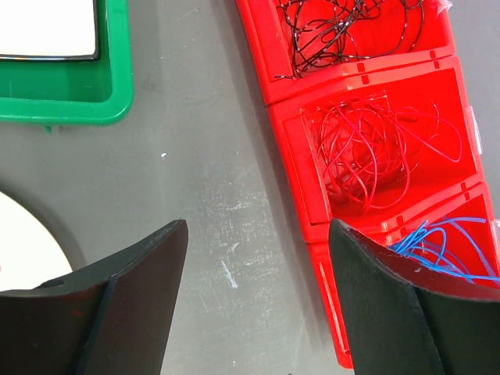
How should the red compartment tray seen at (473, 202) be displaced, using the camera's left/right, up/down and forward/back directions, so that it sits where the red divided bin seen at (438, 179) is? (Unit: cm)
2.5 cm to the left, 2.3 cm up, 1.2 cm forward.
In the robot's view, is the red divided bin seen at (438, 179) narrower than 20 cm?
Yep.
